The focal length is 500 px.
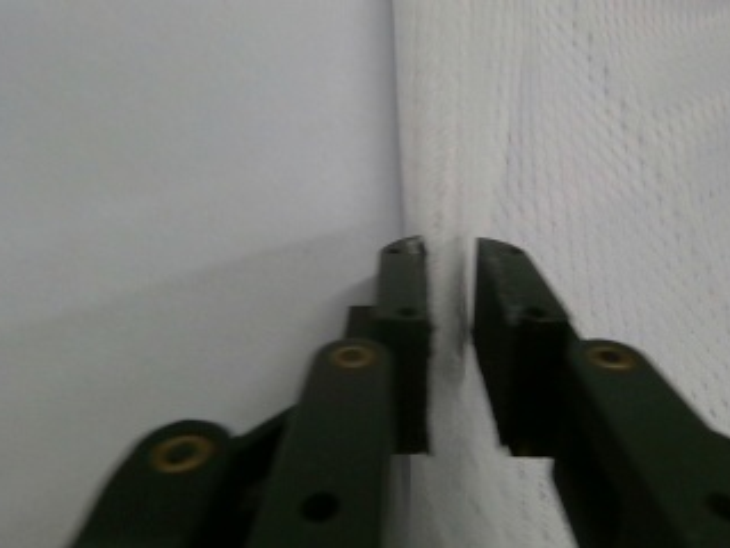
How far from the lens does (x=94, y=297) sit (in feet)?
0.39

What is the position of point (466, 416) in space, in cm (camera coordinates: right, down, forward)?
(2.5, 3.5, 12.0)

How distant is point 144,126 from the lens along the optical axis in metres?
0.13

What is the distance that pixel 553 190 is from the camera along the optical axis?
16.4cm

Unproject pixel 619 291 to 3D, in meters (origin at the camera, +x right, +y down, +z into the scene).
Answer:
(0.084, 0.006, 0.158)

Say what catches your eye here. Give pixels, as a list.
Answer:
- white mesh bag [658,172]

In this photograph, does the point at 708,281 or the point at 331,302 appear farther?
the point at 708,281

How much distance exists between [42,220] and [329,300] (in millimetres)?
69

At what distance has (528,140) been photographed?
0.17 metres

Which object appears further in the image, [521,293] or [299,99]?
[299,99]

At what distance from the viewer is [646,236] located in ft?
0.55

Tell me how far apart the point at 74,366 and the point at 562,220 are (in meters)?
0.14

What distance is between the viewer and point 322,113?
150 mm

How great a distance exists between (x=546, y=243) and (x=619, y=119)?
0.199 ft

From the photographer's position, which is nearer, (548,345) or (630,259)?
(548,345)

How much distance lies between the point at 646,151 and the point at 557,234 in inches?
2.09

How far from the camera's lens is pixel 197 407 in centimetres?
12.0

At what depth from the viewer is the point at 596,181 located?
0.551 ft
